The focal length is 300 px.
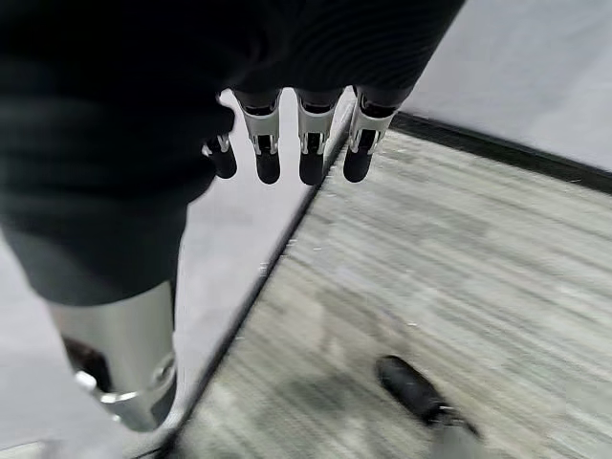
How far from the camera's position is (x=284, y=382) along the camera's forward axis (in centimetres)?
60.8

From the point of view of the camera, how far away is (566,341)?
0.51m

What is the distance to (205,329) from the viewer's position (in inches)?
21.96

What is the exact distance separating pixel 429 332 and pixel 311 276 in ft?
0.82

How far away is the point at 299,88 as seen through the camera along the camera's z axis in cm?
8.0

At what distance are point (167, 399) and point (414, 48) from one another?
0.11 meters

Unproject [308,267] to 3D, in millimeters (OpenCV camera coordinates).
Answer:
(39, 52, 661)

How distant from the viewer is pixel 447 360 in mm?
546

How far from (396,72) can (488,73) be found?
553 millimetres

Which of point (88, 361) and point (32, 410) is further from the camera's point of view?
point (32, 410)

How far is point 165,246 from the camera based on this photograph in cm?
6.5

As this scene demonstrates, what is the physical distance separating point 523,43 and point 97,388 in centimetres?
60.3

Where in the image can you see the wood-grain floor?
[460,269]

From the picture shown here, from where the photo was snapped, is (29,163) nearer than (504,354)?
Yes

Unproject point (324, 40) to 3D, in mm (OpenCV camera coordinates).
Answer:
(7, -43, 65)

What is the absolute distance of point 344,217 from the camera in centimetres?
67.0

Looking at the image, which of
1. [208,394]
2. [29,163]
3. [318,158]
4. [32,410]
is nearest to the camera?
[29,163]

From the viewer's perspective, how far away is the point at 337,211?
678mm
